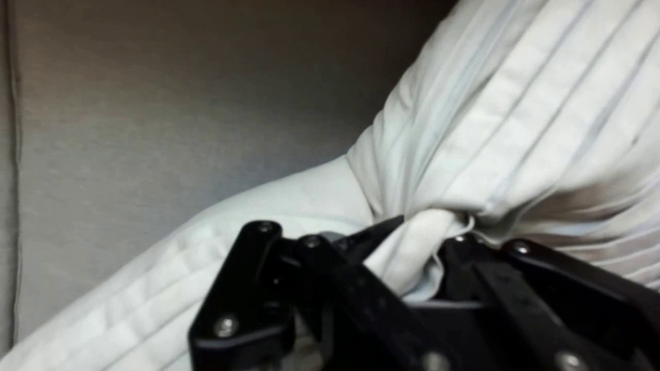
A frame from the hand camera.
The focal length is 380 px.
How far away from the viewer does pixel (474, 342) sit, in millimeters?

84 millimeters

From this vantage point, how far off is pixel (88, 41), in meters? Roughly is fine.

0.33 meters

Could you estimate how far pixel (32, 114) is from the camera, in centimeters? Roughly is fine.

34 centimeters

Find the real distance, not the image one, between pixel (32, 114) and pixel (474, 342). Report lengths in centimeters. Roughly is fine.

41 centimeters

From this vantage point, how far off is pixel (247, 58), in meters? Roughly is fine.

0.33 meters

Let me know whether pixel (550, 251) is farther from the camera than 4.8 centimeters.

yes

